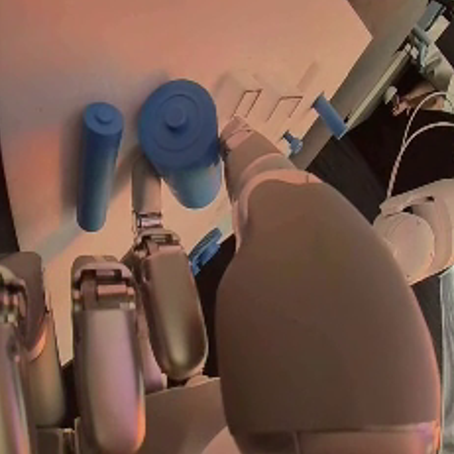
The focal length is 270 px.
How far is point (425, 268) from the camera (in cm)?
29.9
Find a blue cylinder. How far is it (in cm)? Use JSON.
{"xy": [99, 162], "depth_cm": 8.6}
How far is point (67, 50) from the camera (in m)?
0.063
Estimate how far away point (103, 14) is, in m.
0.064
